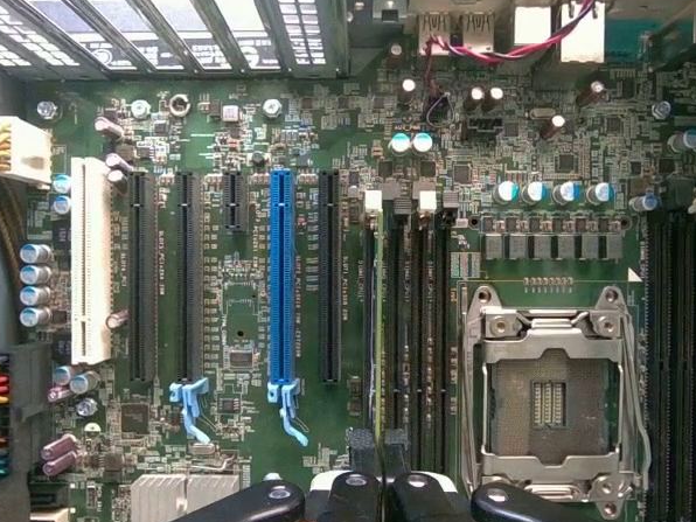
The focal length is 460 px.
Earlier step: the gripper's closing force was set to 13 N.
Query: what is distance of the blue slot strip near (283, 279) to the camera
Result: 198 mm
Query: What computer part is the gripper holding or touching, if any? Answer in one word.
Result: RAM
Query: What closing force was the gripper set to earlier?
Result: 13 N
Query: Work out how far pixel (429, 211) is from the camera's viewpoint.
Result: 186 mm
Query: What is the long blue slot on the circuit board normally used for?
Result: It is used for plugging an expansion card, such as a graphics card, into the motherboard.
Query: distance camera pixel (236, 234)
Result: 205 mm
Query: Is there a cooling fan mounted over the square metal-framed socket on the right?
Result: No, the socket has no fan over it.
